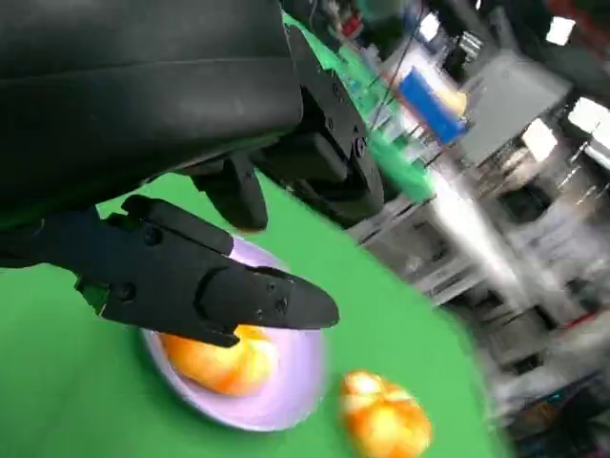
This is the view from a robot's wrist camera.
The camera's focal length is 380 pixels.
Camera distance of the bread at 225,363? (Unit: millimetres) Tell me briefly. The bread at 225,363 has a depth from the camera of 283 mm.
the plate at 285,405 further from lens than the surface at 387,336 no
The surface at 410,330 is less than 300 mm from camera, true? no
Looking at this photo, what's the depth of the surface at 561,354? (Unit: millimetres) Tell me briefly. Measured from the camera, the surface at 561,354 is 2447 mm away.
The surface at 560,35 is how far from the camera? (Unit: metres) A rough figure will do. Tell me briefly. From the lens, the surface at 560,35 is about 4.29 m away.
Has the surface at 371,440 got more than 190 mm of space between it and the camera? yes
